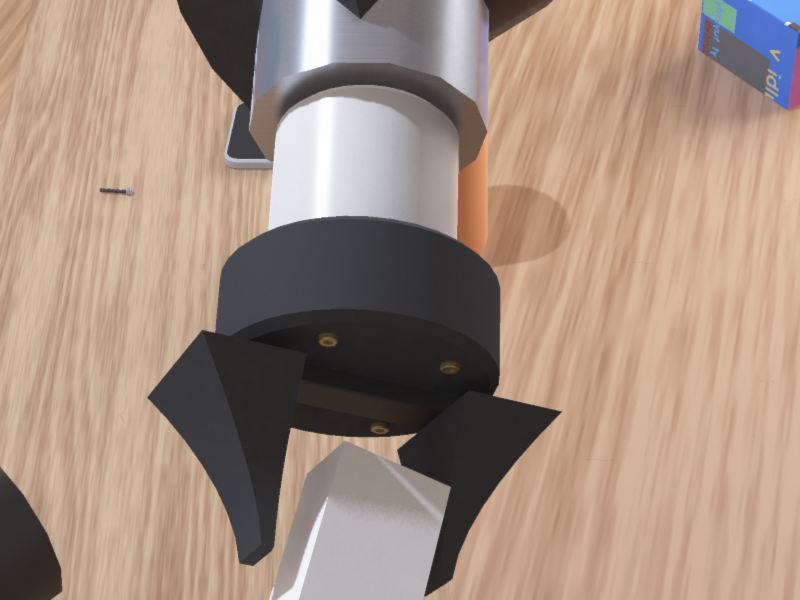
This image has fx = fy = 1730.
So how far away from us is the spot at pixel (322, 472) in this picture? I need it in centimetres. Around 44.2 cm
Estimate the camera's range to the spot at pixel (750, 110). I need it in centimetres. Around 120.5 cm
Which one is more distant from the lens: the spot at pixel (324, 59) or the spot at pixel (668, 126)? The spot at pixel (668, 126)
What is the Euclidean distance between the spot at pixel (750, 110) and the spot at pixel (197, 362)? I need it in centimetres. Around 84.3 cm
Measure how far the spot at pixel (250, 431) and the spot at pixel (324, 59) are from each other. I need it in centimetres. Around 10.8 cm
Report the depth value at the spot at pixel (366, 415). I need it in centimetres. Around 46.2 cm
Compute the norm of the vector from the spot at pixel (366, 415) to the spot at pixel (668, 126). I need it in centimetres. Around 77.2 cm
